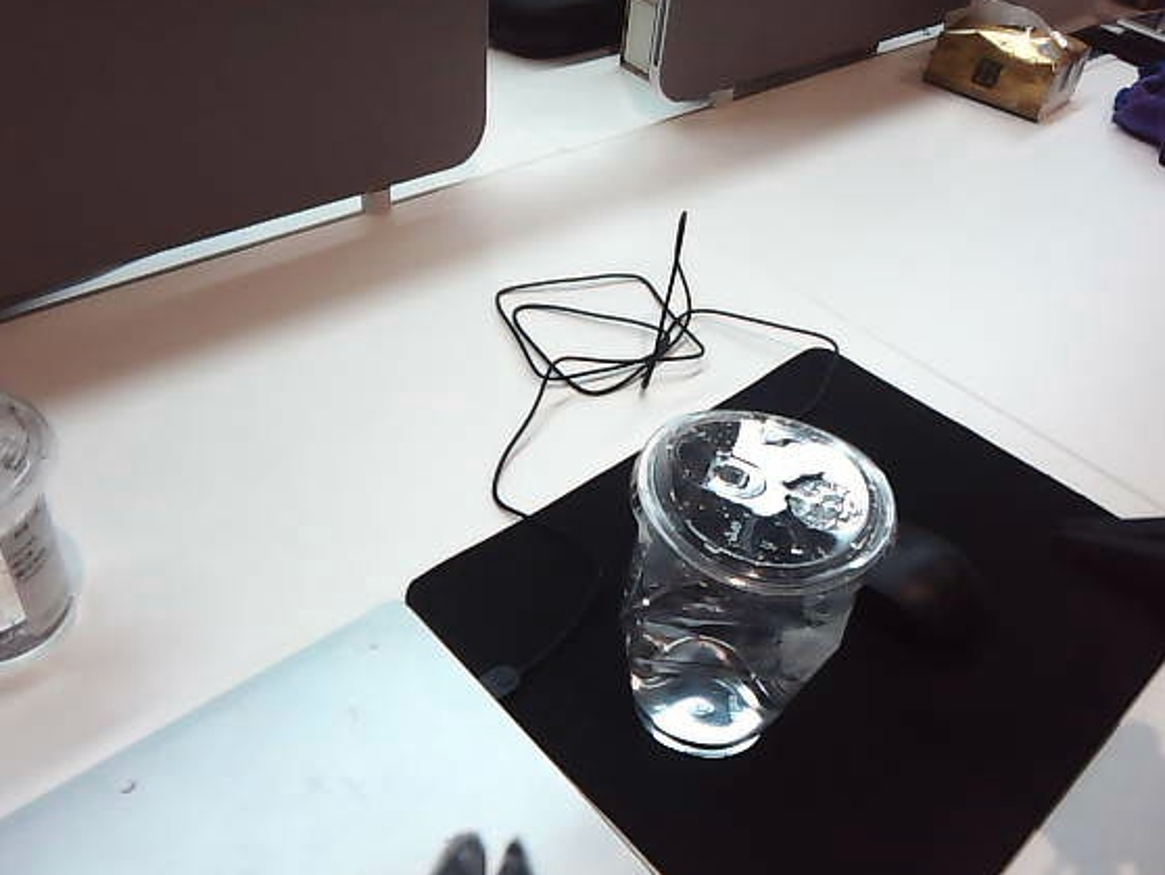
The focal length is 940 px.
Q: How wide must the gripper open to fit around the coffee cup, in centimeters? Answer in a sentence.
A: The real-world width of the coffee cup is close to 8.6 centimetres.
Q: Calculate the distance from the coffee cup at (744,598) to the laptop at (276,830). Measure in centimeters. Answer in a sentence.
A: The vector from the coffee cup to the laptop has a length of 20.6 centimetres.
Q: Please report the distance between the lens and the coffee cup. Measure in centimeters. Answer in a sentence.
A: The distance from the camera to the coffee cup comes out to 34.2 centimetres.
